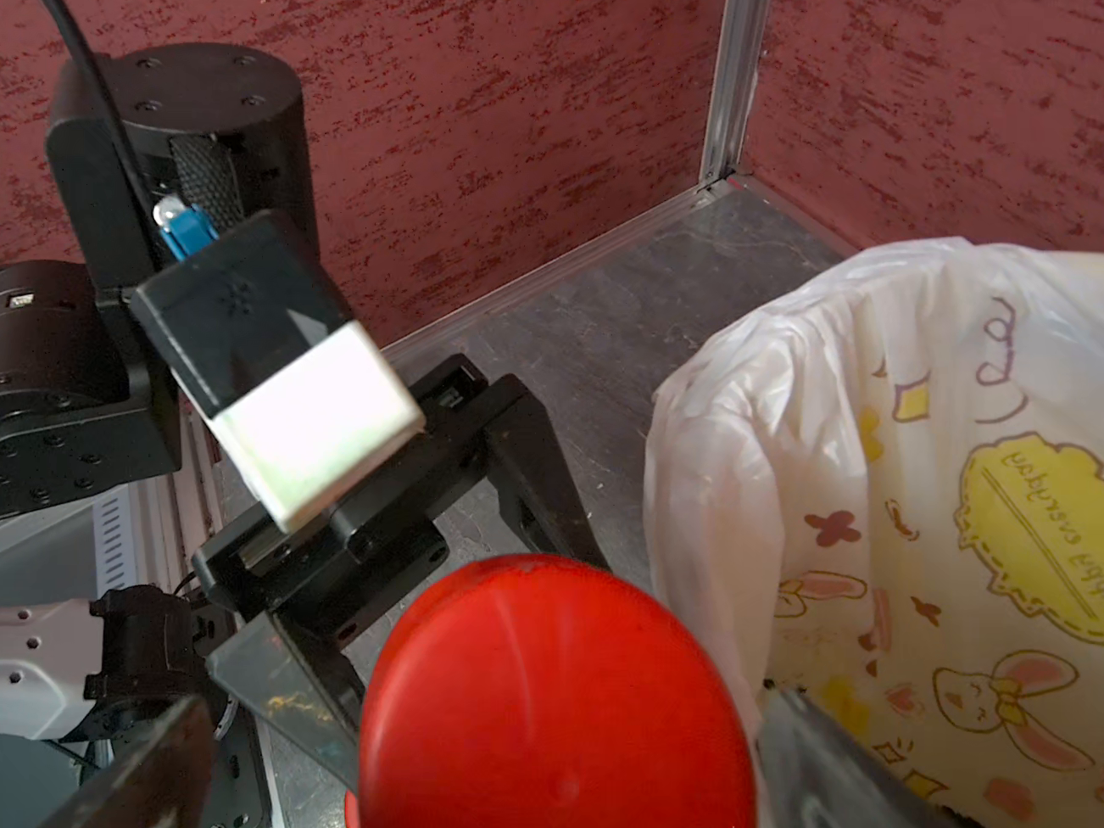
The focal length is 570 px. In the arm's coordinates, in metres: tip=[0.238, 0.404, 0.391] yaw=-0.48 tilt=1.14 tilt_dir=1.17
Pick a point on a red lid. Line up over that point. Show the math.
Red lid: at (555, 764)
Going straight down, the gripper lands at: (484, 734)
Offset right in the image ≈ 0.012 m
Offset up in the image ≈ -0.005 m
Image right, in the arm's axes = (cos(yaw), sin(yaw)) = (cos(-0.48), sin(-0.48)) = (0.887, -0.462)
Image up, in the arm's axes = (-sin(yaw), cos(yaw)) = (0.462, 0.887)
Move = offset right × image right + offset up × image up = 0.012 × (0.887, -0.462) + (-0.005) × (0.462, 0.887) = (0.008, -0.010) m
New position = tip + move = (0.238, 0.404) + (0.008, -0.010) = (0.246, 0.394) m
Distance to move = √(0.008² + (-0.010)²) = 0.013 m
Lined up before moving (within 0.02 m)? 0.013 < 0.02, so yes
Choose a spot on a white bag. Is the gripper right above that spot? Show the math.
White bag: at (974, 495)
Going straight down, the gripper lands at: (484, 734)
Offset right in the image ≈ 0.202 m
Offset up in the image ≈ 0.118 m
Image right, in the arm's axes = (cos(yaw), sin(yaw)) = (cos(-0.48), sin(-0.48)) = (0.887, -0.462)
Image up, in the arm's axes = (-sin(yaw), cos(yaw)) = (0.462, 0.887)
Move = offset right × image right + offset up × image up = 0.202 × (0.887, -0.462) + 0.118 × (0.462, 0.887) = (0.234, 0.011) m
New position = tip + move = (0.238, 0.404) + (0.234, 0.011) = (0.472, 0.415) m
Distance to move = √(0.234² + 0.011²) = 0.234 m
Lined up (within 0.02 m)? 0.234 ≥ 0.02, so no
